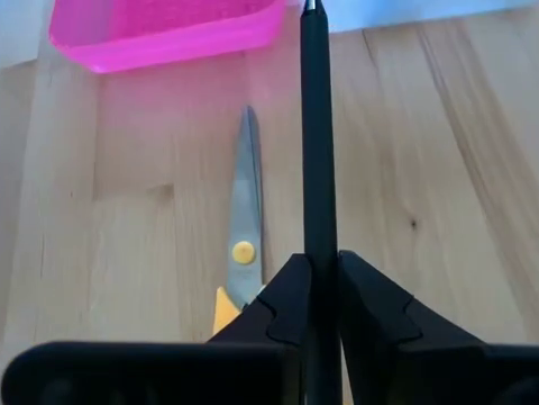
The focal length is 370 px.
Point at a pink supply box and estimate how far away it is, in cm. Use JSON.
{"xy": [127, 48], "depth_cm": 19.8}
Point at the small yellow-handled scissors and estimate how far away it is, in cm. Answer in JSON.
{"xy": [237, 294], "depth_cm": 16.2}
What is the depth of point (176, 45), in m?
0.198
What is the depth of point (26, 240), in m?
0.197
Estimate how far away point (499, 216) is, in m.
0.158
